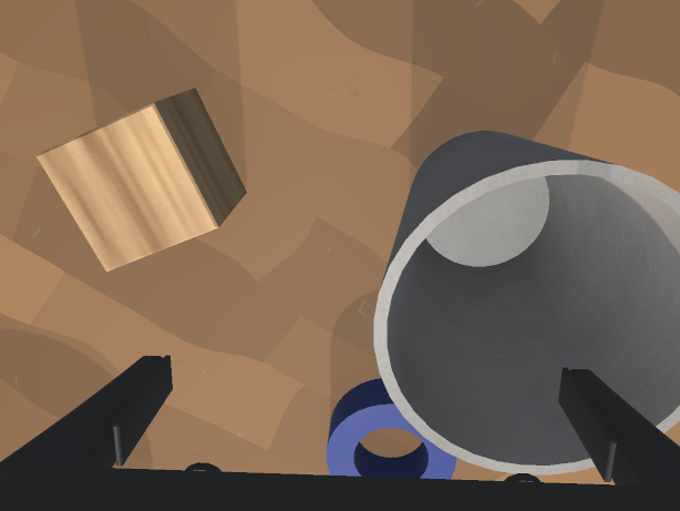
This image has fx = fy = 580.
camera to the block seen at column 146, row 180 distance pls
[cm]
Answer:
18.5 cm
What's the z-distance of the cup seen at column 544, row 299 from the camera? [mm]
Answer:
198 mm
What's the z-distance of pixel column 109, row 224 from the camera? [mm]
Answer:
192 mm
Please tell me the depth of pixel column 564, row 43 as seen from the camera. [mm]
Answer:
200 mm
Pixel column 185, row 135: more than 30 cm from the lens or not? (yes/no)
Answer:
no
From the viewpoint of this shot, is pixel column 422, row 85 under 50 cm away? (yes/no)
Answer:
yes
